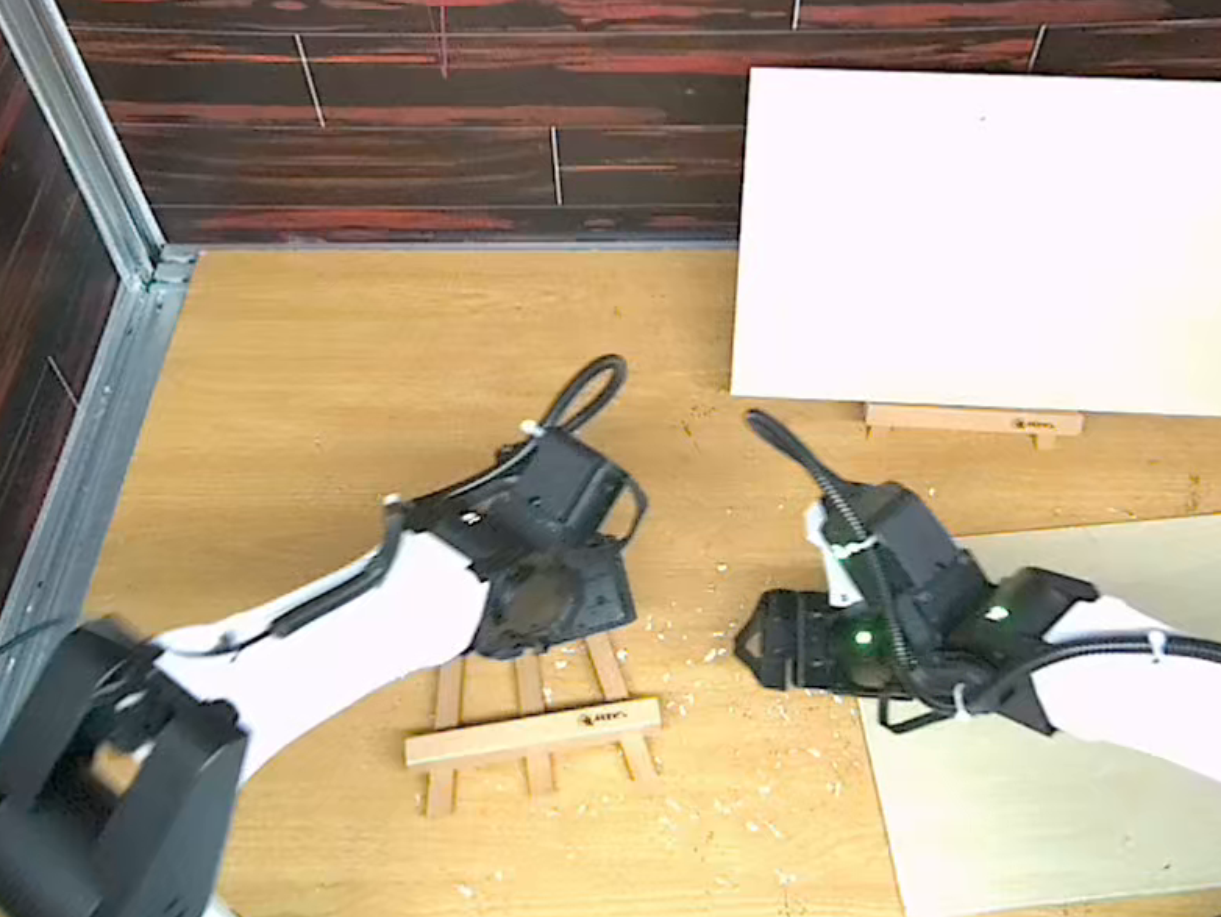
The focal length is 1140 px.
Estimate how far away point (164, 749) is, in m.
0.44
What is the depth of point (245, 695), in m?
0.48
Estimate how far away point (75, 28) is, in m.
1.04
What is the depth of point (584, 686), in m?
0.91
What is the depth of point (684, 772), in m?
0.88
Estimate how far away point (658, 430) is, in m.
1.08
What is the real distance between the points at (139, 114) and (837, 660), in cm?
82.9
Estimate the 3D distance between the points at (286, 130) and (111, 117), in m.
0.17
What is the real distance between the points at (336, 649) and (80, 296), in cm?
78.3
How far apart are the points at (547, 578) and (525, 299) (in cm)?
54.0
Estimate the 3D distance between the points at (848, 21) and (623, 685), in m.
0.61
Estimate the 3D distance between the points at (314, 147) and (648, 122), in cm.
32.9
